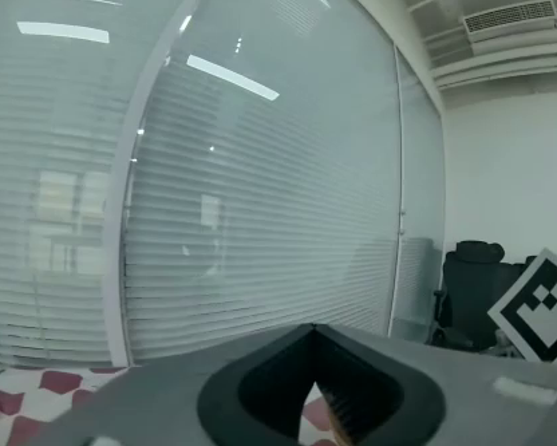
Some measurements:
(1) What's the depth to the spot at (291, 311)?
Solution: about 21.3 in
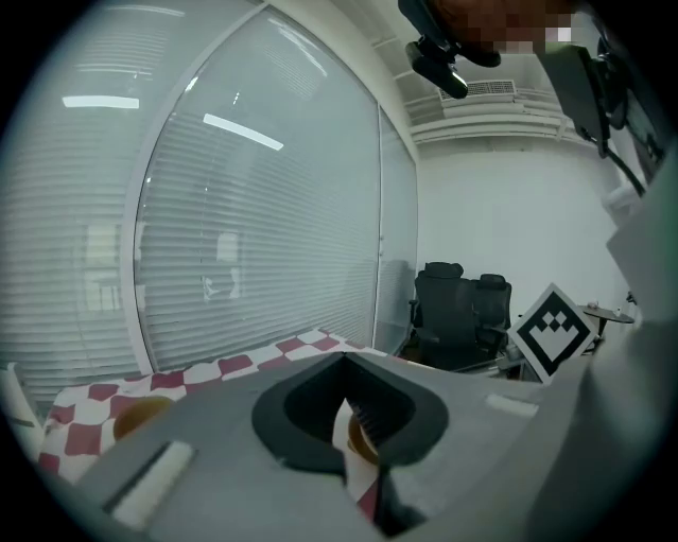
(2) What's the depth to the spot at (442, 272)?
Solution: about 45.8 in
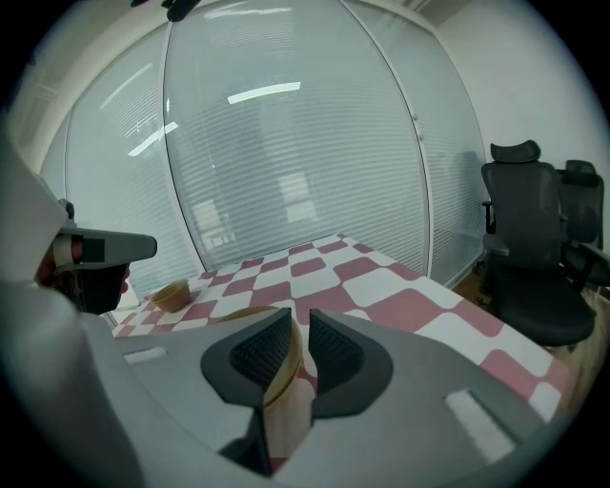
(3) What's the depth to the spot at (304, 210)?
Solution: about 19.8 in
